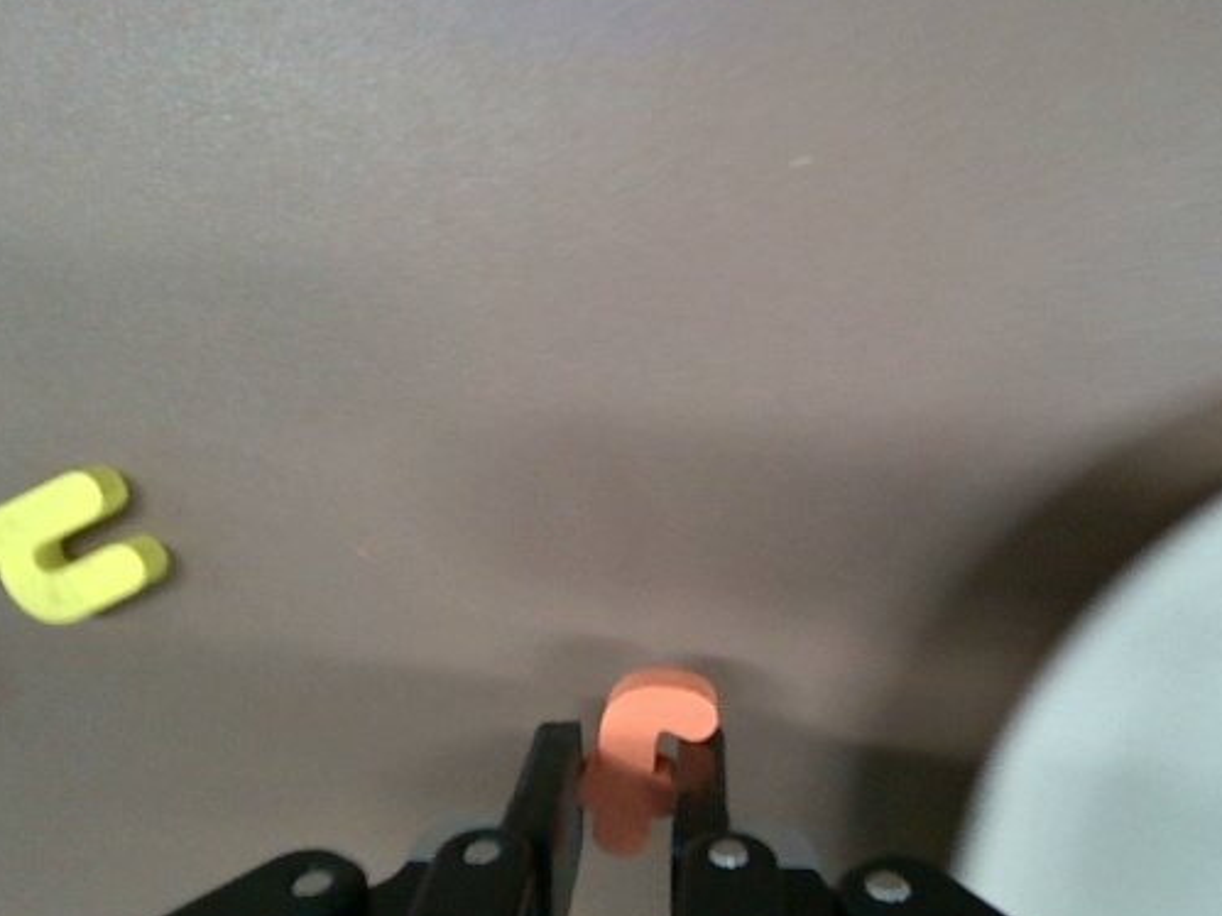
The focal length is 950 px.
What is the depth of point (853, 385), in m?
0.168
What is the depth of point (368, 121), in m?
0.161
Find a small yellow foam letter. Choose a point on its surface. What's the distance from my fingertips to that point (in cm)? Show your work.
Where the fingertips would meet: at (634, 787), depth ≈ 16.4 cm
Small yellow foam letter: at (13, 542), depth ≈ 16.6 cm
Forward = object depth - fingertip depth = 16.6 - 16.4 = 0.2 cm
Right of the fingertips ≈ -11.0 cm
Down from the fingertips ≈ -4.2 cm
Straight-line distance = √(forward² + right² + down²) = √(0.2² + (-11.0)² + (-4.2)²) = 11.8 cm
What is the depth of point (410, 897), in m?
0.117
